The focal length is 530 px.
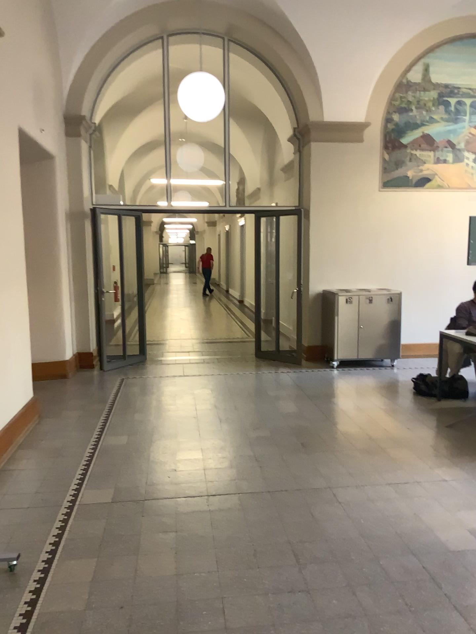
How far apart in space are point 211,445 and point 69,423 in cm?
137

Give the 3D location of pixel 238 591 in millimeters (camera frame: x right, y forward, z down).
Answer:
(5, 2404, 1292)

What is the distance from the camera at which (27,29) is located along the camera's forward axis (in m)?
4.55

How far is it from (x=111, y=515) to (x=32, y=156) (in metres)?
3.28

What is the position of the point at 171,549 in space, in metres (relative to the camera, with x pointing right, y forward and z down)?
(-0.34, 2.74, 1.25)

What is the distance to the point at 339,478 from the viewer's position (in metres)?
3.57

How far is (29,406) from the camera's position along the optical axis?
4.53 metres

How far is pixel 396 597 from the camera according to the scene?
2355mm

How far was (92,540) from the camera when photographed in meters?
2.84

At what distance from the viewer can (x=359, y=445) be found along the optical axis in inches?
163

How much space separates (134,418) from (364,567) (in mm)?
2722

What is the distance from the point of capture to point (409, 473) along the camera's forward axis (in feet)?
11.9

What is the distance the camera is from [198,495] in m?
3.34

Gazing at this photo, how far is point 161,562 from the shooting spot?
104 inches

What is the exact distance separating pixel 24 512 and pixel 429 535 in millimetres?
2321

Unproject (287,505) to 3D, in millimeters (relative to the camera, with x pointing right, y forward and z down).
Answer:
(308, 3197, 1190)
